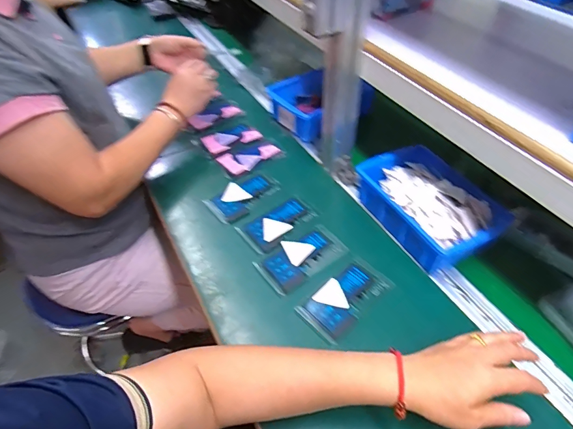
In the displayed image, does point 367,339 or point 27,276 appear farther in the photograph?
point 27,276

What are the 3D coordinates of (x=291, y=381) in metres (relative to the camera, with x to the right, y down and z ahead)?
(0.005, 0.165, 0.384)

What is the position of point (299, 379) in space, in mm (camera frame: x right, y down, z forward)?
(13, 164, 385)

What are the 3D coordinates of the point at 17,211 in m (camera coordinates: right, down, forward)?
(-0.426, -0.005, 0.609)

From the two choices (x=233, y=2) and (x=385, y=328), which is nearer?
(x=385, y=328)

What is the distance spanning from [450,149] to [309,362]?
1.713 feet

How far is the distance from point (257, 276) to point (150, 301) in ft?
1.123

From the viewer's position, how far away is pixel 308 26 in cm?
52.1

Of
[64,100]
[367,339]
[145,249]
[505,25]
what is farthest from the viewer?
[145,249]

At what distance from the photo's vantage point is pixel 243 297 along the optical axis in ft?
1.776

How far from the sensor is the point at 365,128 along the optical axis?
81.1 cm

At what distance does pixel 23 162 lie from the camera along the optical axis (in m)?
0.491

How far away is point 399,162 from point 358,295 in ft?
0.786

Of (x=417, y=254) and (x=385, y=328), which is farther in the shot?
(x=417, y=254)

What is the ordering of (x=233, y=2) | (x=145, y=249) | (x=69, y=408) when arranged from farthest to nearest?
1. (x=233, y=2)
2. (x=145, y=249)
3. (x=69, y=408)

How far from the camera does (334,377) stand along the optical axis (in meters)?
0.384

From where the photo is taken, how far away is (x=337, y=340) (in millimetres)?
493

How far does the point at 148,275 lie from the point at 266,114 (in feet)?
1.359

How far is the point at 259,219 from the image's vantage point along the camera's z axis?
636 mm

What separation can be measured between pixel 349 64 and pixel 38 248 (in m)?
0.599

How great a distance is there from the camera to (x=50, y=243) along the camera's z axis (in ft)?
2.185

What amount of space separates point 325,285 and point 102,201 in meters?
0.363

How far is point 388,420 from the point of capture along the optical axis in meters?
0.426
